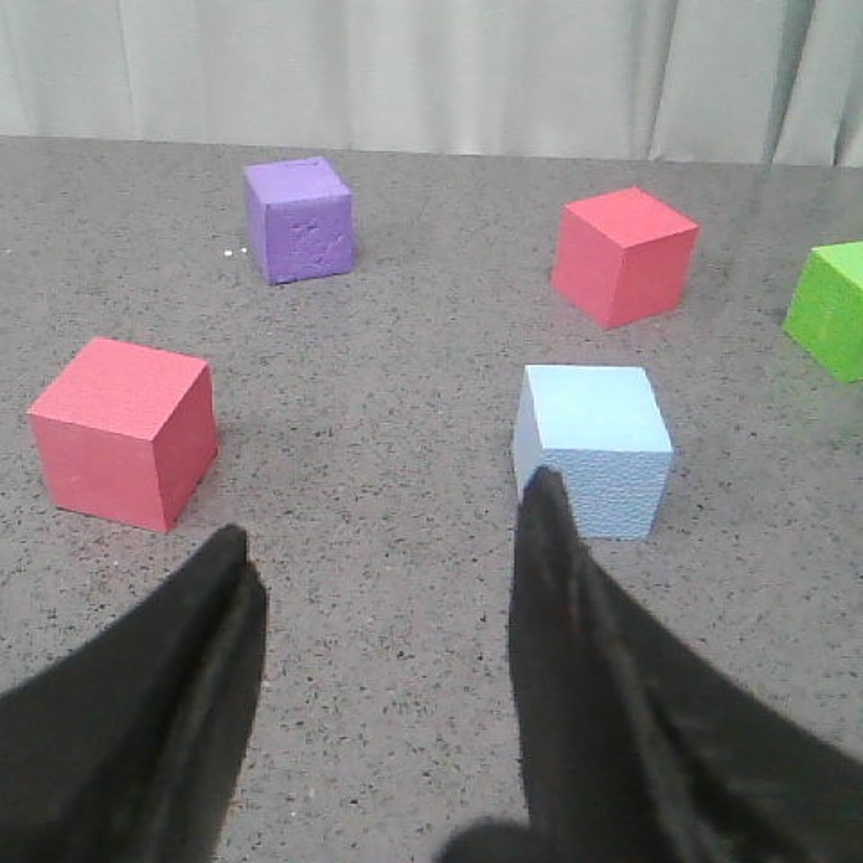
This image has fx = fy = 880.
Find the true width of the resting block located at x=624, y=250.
It measures about 8.3 cm.

